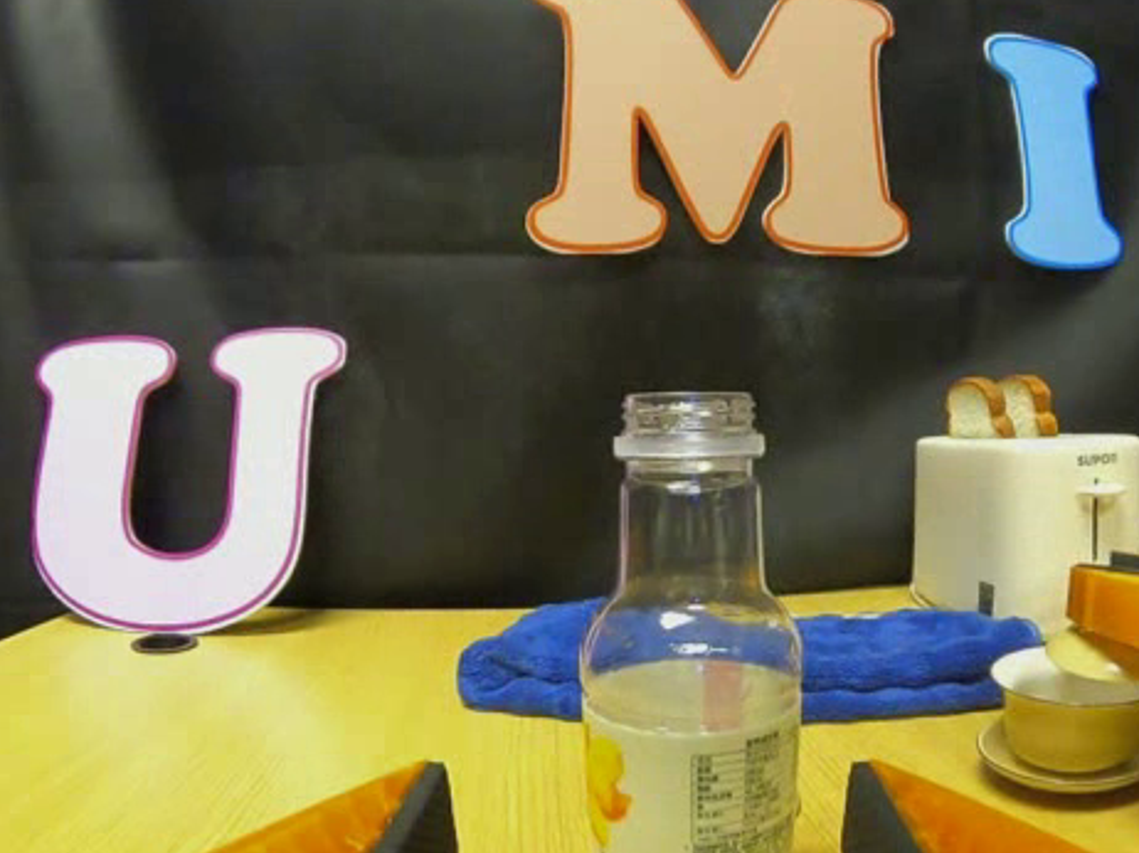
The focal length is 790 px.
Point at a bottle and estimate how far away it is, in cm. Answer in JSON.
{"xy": [689, 644], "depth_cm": 17.7}
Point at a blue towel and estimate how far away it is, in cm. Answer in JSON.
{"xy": [896, 661], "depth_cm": 40.1}
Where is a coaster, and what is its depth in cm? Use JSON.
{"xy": [1137, 767], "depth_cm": 25.9}
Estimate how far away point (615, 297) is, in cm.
65.5
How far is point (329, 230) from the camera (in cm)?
61.5
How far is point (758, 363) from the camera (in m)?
0.677
